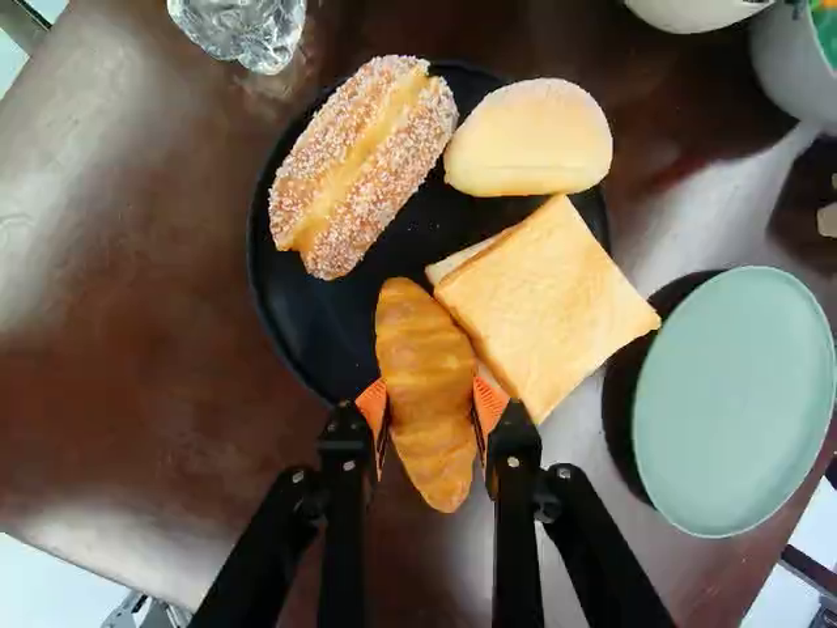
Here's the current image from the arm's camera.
Question: For a 0.1 metres opening, is the croissant at (x=427, y=355) narrow enough?
Answer: yes

Question: Please, the length of the pale bun at (x=531, y=138)?
Answer: 0.100 metres

Question: Guess the length of the croissant at (x=427, y=355).
Answer: 0.137 metres

Question: Please tell me the depth of the black plate at (x=281, y=295) as seen from the camera.
Answer: 0.199 metres

Question: From this vantage point, how far off is the pale bun at (x=531, y=138)?
Answer: 0.177 metres

